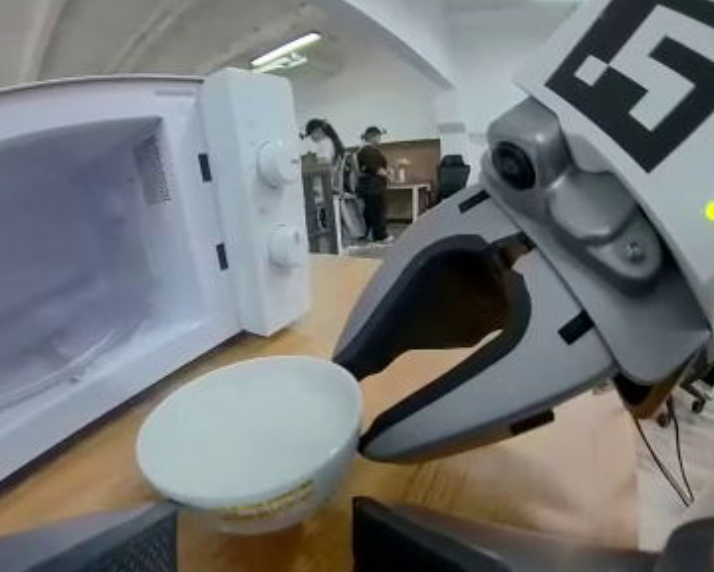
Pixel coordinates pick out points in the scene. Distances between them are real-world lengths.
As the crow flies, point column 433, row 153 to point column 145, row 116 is 497.5 cm.
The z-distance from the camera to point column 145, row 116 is 18.0 cm.
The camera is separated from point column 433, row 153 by 461.6 cm.
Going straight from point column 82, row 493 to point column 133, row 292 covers 26.3 cm.
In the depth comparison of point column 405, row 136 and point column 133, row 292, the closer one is point column 133, row 292.
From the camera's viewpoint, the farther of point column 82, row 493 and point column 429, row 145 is point column 429, row 145.
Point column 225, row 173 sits 23.7 cm from the camera.
